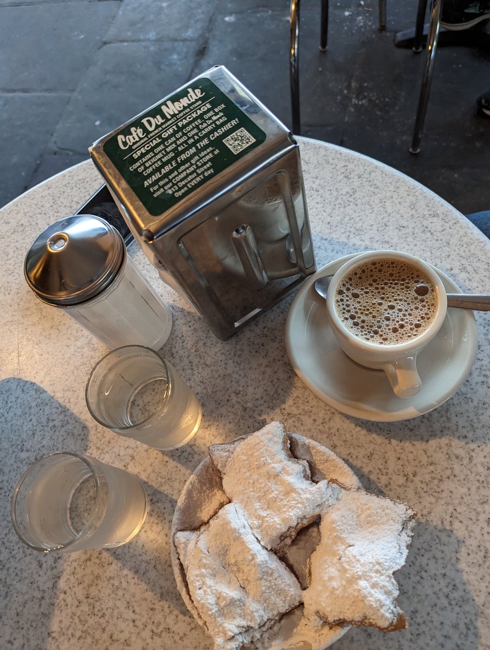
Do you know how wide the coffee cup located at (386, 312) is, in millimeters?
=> 89 millimeters
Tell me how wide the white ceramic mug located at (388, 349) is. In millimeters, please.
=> 84 millimeters
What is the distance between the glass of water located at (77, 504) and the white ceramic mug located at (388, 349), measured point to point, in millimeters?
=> 274 millimeters
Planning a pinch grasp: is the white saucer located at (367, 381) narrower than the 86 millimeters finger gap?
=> nope
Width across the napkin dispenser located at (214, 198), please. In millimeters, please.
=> 125 millimeters
